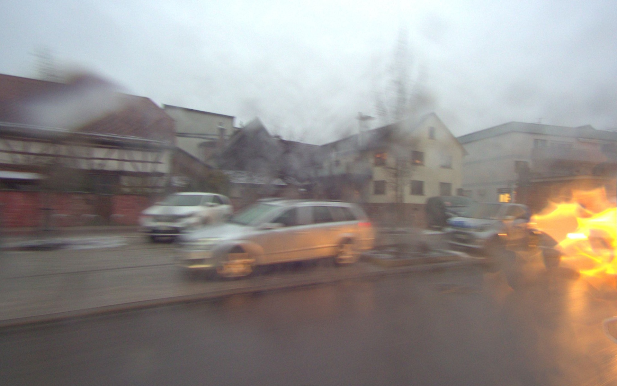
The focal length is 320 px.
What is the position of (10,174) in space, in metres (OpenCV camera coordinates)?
(-19.25, -1.28, 20.28)

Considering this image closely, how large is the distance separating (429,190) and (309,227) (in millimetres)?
26623

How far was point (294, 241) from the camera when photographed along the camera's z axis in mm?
6634

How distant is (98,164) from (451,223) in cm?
2488

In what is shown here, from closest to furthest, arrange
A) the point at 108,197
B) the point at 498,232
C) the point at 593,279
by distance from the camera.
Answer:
the point at 593,279
the point at 498,232
the point at 108,197

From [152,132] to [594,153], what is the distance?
47.3 metres

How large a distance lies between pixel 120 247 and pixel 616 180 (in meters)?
25.4

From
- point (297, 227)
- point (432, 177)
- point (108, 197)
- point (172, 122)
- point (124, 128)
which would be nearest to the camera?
point (297, 227)

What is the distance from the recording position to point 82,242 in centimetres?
1004

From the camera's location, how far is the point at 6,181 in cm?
2027

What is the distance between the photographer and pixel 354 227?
298 inches

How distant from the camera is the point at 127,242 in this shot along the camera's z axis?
9.88 m

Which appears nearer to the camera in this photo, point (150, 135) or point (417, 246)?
point (417, 246)

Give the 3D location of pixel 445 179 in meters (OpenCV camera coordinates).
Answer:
(13.56, -1.51, 31.80)

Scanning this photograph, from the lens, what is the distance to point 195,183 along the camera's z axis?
22.1 meters

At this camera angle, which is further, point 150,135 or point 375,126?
point 150,135

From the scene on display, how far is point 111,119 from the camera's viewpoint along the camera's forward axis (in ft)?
84.3

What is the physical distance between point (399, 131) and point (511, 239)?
4.82m

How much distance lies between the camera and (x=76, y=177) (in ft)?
62.2

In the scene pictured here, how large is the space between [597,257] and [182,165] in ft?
86.5

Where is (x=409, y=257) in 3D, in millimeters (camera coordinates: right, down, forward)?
(2476, 1502, 7966)

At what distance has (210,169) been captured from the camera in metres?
27.9
